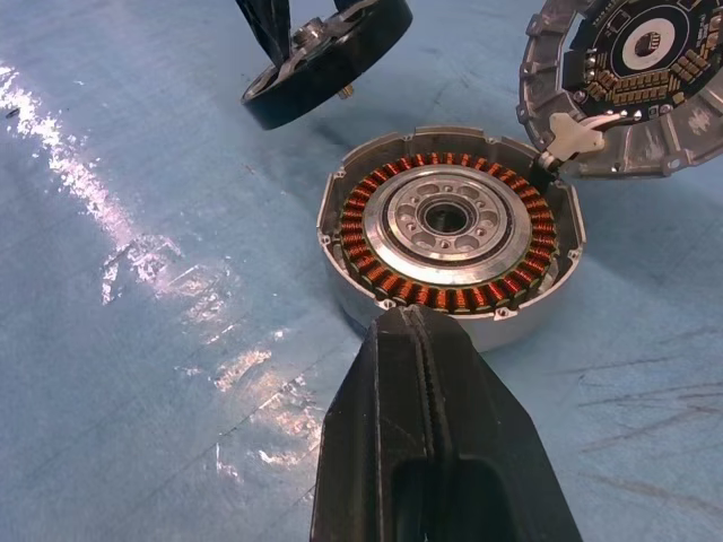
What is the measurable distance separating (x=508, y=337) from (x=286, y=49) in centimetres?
14.8

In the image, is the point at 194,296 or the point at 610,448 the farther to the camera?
the point at 194,296

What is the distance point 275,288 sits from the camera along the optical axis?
0.599 feet

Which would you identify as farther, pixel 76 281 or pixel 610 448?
pixel 76 281

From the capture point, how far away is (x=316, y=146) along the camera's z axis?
0.24 metres

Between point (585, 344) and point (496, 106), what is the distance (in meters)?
0.15

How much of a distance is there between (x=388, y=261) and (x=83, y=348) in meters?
0.12

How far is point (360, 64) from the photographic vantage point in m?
0.17

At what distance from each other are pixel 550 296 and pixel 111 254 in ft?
0.60

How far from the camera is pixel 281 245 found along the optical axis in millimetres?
196

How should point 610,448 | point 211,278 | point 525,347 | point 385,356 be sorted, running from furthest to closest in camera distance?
point 211,278, point 525,347, point 610,448, point 385,356

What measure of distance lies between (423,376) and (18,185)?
0.842ft

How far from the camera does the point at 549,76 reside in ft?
0.57

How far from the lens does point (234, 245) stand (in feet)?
0.65

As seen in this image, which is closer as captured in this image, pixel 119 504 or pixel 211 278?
pixel 119 504

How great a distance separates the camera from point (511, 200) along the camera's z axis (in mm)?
167

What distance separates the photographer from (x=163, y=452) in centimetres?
14.8

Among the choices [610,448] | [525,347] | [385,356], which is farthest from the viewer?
[525,347]

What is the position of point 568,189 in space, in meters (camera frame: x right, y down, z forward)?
(0.078, -0.031, 0.165)

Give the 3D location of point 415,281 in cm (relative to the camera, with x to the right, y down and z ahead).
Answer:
(1.9, 0.3, 15.0)

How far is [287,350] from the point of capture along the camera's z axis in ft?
0.54

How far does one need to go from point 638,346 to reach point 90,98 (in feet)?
1.06

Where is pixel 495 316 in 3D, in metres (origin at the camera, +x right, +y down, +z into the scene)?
(0.042, 0.014, 0.137)
